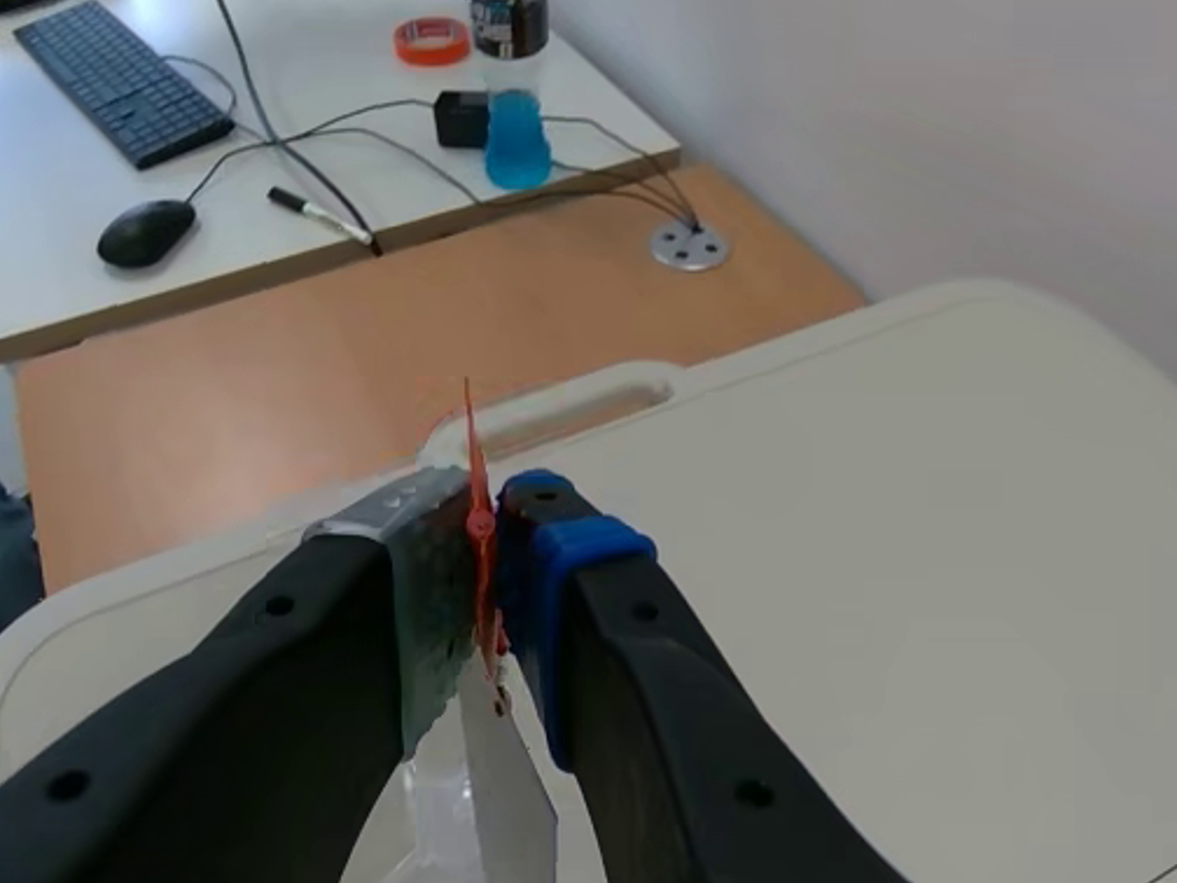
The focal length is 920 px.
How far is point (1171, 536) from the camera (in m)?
0.374
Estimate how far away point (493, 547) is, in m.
0.127
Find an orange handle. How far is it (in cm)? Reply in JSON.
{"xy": [477, 540], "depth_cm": 12.5}
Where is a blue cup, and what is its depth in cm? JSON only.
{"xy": [514, 143], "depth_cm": 91.9}
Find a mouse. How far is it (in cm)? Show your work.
Pixel: (148, 234)
Edge pixels: (127, 212), (168, 254)
Size in pixels = sqrt((168 - 127)^2 + (254 - 212)^2) = 59 px
True size: about 5.5 cm
Depth = focal length * true size / size in pixels = 920 * 5.5 / 59 = 85.8 cm
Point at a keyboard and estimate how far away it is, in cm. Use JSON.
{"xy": [124, 73], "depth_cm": 106.8}
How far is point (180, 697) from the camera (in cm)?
7.4
